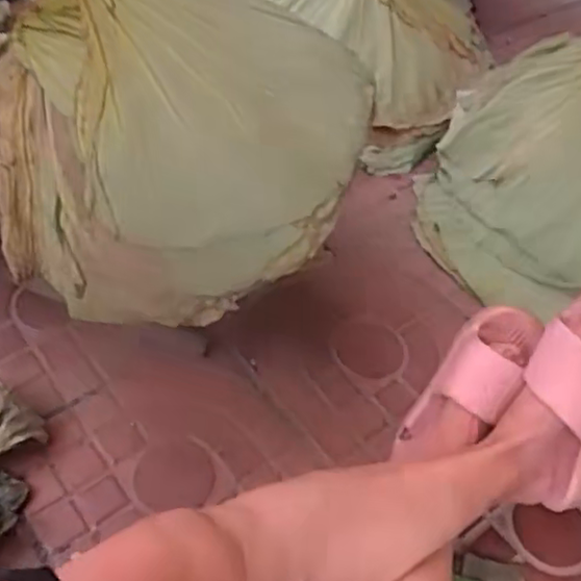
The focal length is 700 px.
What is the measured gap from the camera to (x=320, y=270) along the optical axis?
1055 millimetres

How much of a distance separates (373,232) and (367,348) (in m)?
0.26

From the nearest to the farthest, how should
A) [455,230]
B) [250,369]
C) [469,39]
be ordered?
1. [250,369]
2. [455,230]
3. [469,39]

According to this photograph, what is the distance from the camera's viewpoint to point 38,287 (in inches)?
40.94

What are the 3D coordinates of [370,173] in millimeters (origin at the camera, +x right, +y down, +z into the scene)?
(147, -217, 1284)

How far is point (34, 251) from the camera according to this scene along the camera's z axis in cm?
74.1

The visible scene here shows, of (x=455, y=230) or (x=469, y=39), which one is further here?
(x=469, y=39)

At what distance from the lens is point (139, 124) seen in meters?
0.73

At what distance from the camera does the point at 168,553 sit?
0.46 metres

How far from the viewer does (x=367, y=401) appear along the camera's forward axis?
0.93 meters

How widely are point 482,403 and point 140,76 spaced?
20.10 inches

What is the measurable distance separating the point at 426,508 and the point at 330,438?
303 millimetres

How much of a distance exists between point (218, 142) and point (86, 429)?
40.0 cm

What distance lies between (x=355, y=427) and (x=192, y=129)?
1.423ft

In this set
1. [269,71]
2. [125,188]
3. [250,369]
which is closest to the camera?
[125,188]

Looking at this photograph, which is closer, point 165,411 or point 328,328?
point 165,411

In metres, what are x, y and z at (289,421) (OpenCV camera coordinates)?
(0.000, 0.168, 0.906)

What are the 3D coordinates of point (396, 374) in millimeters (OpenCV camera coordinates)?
(144, 114, 949)

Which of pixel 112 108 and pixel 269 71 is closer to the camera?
pixel 112 108

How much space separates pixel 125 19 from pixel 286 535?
58.1 centimetres

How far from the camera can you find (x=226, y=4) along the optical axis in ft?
2.96

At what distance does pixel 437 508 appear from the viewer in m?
0.62

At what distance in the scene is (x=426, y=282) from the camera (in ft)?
3.48
